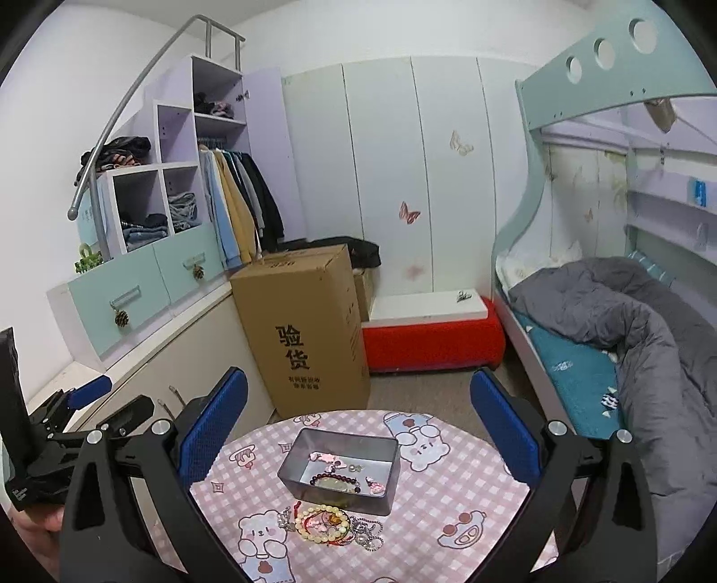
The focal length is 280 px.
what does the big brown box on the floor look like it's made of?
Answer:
it looks like it's made of cardboard.
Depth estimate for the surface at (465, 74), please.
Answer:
1.114 m
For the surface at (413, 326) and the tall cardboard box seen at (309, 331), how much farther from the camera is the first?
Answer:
0.335 m
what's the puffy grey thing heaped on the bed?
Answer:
it's a grey quilt or duvet.
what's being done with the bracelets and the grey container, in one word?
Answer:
sorting
